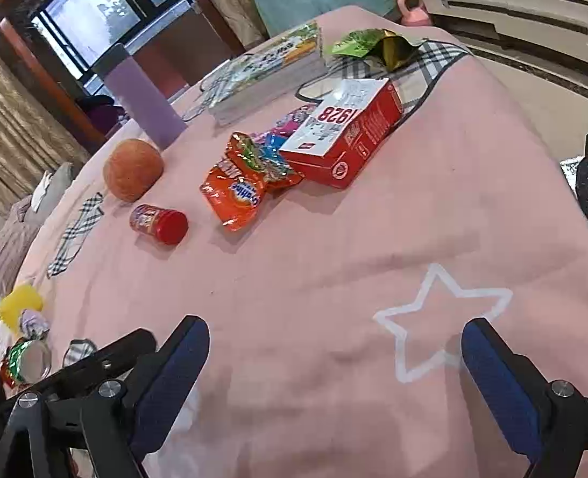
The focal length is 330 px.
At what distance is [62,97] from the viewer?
6.410ft

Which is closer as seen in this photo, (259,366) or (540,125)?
(259,366)

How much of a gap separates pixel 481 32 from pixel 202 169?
137.9 cm

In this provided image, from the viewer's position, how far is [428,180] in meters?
0.17

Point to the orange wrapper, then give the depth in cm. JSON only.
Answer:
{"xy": [234, 194], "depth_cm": 24.5}

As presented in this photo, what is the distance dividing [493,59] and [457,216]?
1262mm

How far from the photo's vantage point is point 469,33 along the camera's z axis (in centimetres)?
112.8

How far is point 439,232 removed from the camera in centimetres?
15.2

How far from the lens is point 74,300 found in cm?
37.0

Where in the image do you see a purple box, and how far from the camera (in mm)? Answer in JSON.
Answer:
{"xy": [142, 99], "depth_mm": 453}

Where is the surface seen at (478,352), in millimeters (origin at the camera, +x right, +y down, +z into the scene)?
(60, 39, 93)

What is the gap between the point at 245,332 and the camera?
0.18m

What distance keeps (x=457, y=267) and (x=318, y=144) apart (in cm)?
11.7

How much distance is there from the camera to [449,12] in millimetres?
1095

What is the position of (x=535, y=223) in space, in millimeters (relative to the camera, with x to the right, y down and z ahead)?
(106, -6, 118)

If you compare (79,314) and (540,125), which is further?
(540,125)

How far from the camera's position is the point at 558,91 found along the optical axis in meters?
0.72

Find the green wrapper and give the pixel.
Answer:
[372,46]

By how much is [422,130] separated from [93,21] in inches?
165.08

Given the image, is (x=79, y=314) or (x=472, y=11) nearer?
(x=79, y=314)

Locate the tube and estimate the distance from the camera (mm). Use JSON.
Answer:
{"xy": [158, 223], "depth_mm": 286}
